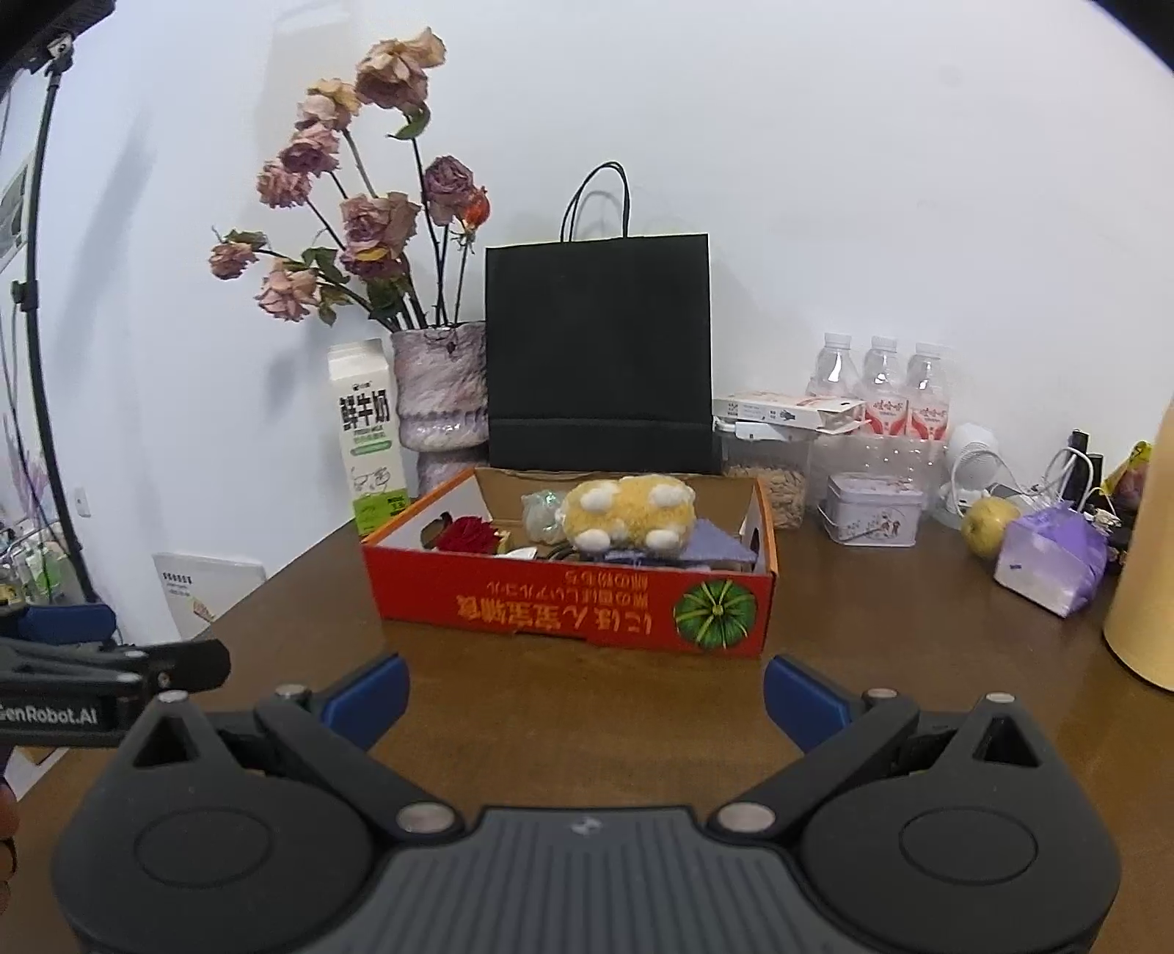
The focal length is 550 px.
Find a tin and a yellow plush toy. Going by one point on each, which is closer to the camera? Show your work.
Tin: at (870, 511), depth ≈ 53.4 cm
Yellow plush toy: at (632, 512), depth ≈ 39.8 cm
Comparison: 39.8 < 53.4
Closer to the camera: yellow plush toy
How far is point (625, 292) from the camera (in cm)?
53.1
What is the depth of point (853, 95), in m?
0.462
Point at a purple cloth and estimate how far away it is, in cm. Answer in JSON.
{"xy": [709, 545], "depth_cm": 45.8}
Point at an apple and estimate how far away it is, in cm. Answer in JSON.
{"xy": [987, 523], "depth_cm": 47.0}
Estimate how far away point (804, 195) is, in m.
0.537
